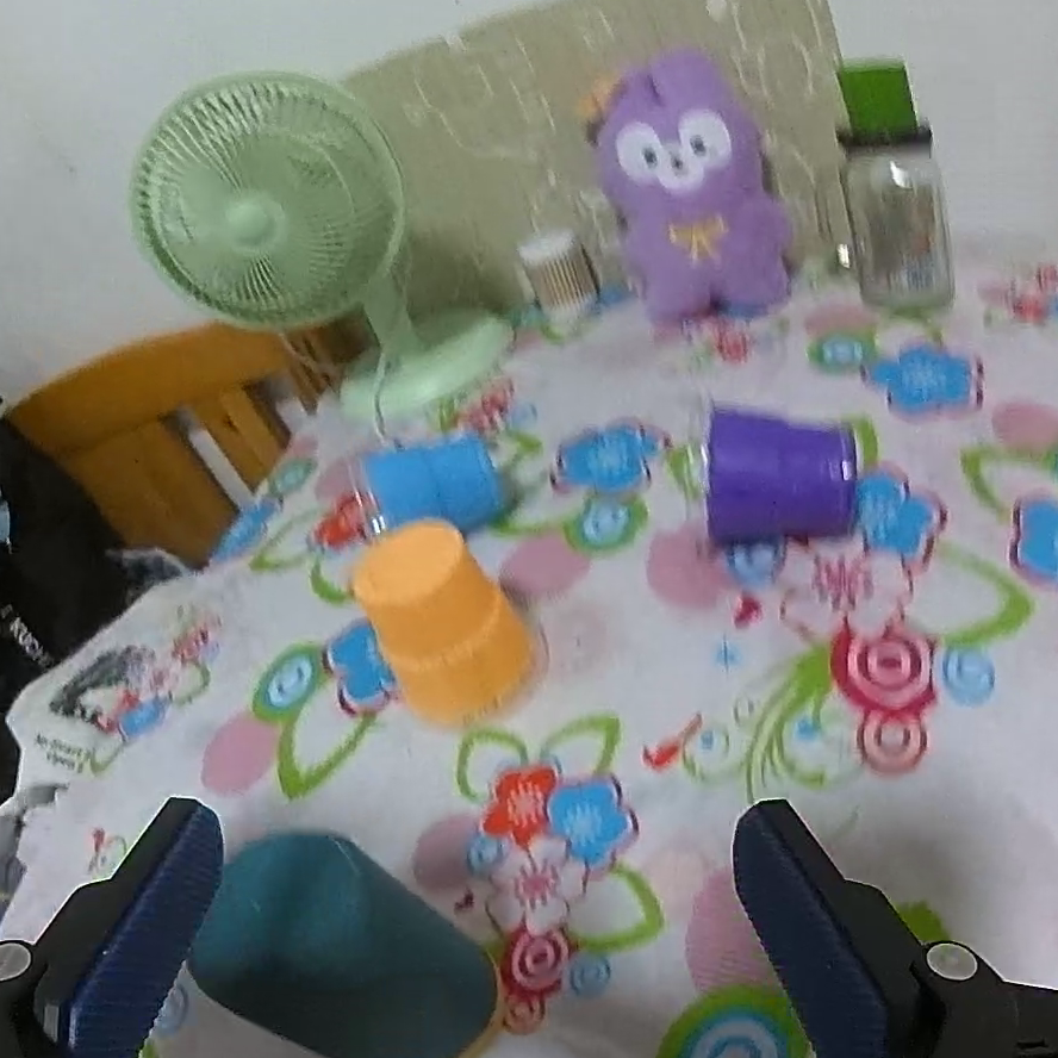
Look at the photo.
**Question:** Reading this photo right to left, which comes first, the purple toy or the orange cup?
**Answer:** the purple toy

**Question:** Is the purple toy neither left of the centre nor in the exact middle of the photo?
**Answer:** yes

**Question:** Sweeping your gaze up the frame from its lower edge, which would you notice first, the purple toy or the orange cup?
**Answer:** the orange cup

